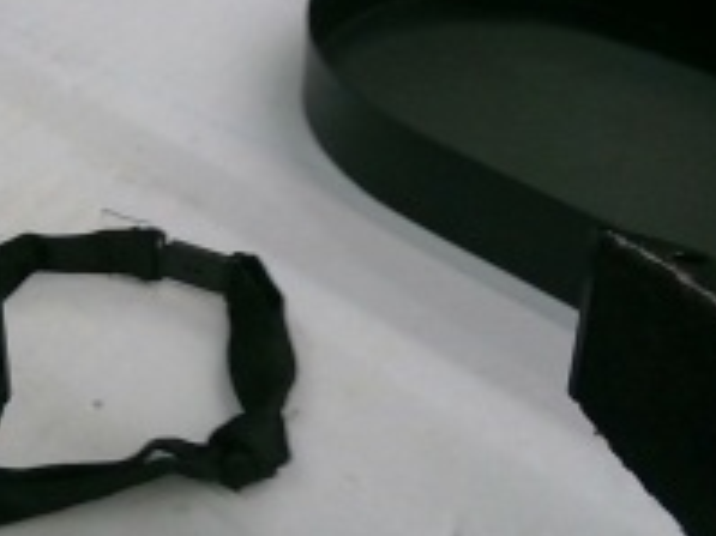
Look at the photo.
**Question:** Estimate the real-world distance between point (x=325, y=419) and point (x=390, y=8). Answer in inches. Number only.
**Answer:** 7.3

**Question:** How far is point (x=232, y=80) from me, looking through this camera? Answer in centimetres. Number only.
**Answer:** 27.2

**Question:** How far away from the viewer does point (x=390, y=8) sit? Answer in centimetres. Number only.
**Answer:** 30.8

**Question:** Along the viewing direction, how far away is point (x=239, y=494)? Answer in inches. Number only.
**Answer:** 6.5

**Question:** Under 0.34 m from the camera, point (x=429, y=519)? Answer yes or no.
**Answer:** Yes

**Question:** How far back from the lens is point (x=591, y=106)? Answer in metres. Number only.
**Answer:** 0.284

